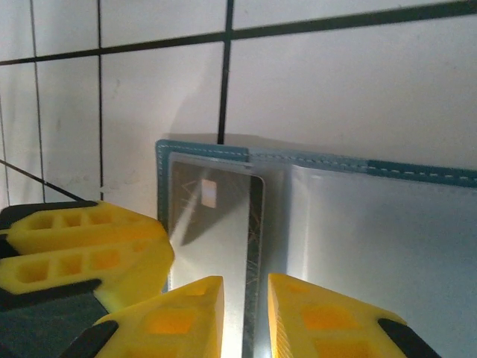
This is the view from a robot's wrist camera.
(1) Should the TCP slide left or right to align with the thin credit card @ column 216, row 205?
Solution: left
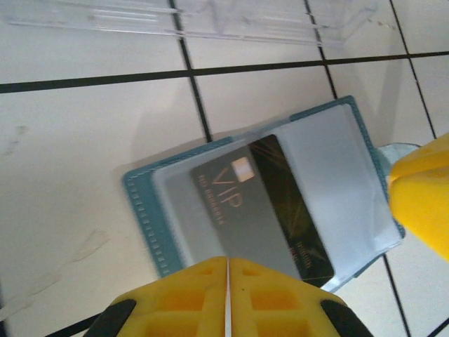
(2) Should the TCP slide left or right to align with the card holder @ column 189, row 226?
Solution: left
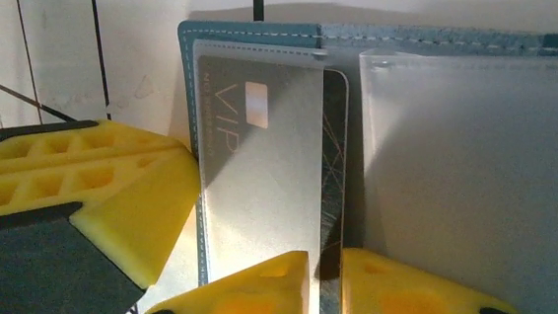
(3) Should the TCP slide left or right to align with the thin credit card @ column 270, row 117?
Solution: left
